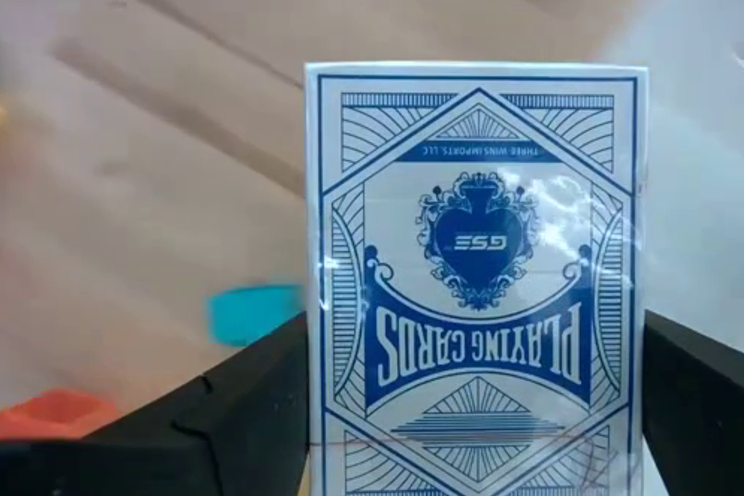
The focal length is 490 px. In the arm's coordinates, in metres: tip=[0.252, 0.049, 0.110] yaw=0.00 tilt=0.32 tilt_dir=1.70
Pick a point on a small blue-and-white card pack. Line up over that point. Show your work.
Small blue-and-white card pack: pixel (474, 272)
Spot straight below the gripper: (482, 338)
Gap right in the image: about -0.002 m
Gap up in the image: about 0.016 m
Image right, in the arm's axes = (cos(yaw), sin(yaw)) = (cos(0.00), sin(0.00)) = (1.000, 0.000)
Image up, in the arm's axes = (-sin(yaw), cos(yaw)) = (0.000, 1.000)
Move = gap right * image right + gap up * image up = -0.002 * (1.000, 0.000) + 0.016 * (0.000, 1.000) = (-0.002, 0.016) m
Goal = tip + move = (0.252, 0.049) + (-0.002, 0.016) = (0.250, 0.065) m
Distance to move = sqrt((-0.002)^2 + 0.016^2) = 0.016 m
Lined up already (within 0.02 m)? 0.016 < 0.02, so yes
